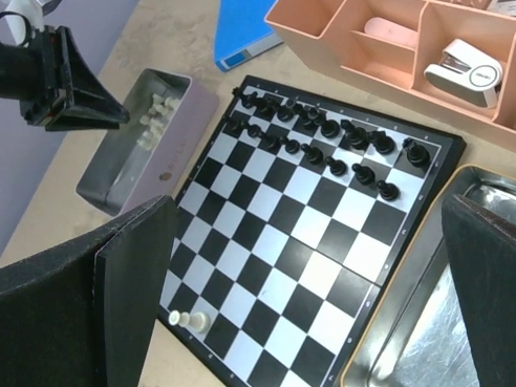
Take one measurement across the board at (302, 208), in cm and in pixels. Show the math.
Physical size: about 27.9 cm
Edge pixels: (217, 375), (355, 107)
Size in pixels = sqrt((355 - 217)^2 + (375 - 107)^2) = 301 px
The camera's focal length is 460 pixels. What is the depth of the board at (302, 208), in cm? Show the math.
Depth = focal length * physical size / size in pixels = 460 * 27.9 / 301 = 42.6 cm
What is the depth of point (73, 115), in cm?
49.1
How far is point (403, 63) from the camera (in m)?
0.42
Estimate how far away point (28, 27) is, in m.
0.49
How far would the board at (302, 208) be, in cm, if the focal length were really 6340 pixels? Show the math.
Depth = focal length * physical size / size in pixels = 6340 * 27.9 / 301 = 587.7 cm
